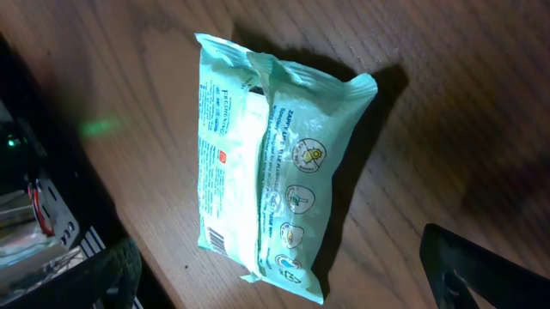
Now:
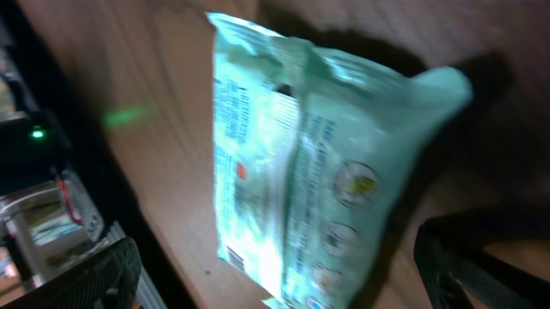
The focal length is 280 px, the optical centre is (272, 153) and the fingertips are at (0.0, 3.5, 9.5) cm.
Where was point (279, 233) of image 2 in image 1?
[255, 205]
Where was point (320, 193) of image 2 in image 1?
[285, 164]
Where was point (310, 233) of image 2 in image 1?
[278, 198]
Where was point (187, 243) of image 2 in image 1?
[166, 240]
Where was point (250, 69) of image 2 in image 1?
[230, 76]
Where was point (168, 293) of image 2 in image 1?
[144, 294]
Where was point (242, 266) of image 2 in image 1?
[223, 244]
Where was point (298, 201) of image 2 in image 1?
[269, 173]
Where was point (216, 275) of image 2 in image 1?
[194, 267]
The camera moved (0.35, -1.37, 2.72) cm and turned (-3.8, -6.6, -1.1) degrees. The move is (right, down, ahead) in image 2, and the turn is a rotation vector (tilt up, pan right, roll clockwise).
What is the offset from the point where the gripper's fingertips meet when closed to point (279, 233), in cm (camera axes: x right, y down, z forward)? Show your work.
In image 1: (255, 205)
Lens distortion: small
With the camera's turn undone = (255, 205) rotated by (3.8, 6.6, 1.1) degrees = (286, 186)
Parallax in y = 186 - 233 = -47 px
Pixels from centre = 186 - 153 = 33 px
Depth = (focal length × move down - pixels from centre × move ahead) / parallax = (280 × (-1.37) - 33 × 2.72) / (-47) = (-383.6 - 89.76) / (-47) = -473.36 / (-47) = 10.1 cm
Right of the camera = (x - centre x) × depth / focal length = (279 - 272) × 10.1 / 280 = 0.3 cm
Down from the camera = (y - centre y) × depth / focal length = (233 - 153) × 10.1 / 280 = 2.9 cm
From the fingertips = (right, down, depth) - fingertips = (0.3, 2.9, 10.1) - (0.0, 3.5, 9.5) = (0.3, -0.6, 0.6) cm
Between the fingers? maybe
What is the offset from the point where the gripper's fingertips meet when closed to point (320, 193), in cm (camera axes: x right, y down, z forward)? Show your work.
In image 1: (285, 164)
Lens distortion: small
With the camera's turn undone = (285, 164) rotated by (3.8, 6.6, 1.1) degrees = (318, 146)
Parallax in y = 146 - 193 = -47 px
Pixels from centre = 146 - 153 = -7 px
Depth = (focal length × move down - pixels from centre × move ahead) / parallax = (280 × (-1.37) - (-7) × 2.72) / (-47) = (-383.6 - (-19.04)) / (-47) = -364.56 / (-47) = 7.8 cm
Right of the camera = (x - centre x) × depth / focal length = (320 - 272) × 7.8 / 280 = 1.3 cm
Down from the camera = (y - centre y) × depth / focal length = (193 - 153) × 7.8 / 280 = 1.1 cm
From the fingertips = (right, down, depth) - fingertips = (1.3, 1.1, 7.8) - (0.0, 3.5, 9.5) = (1.3, -2.4, -1.7) cm
Between the fingers? no
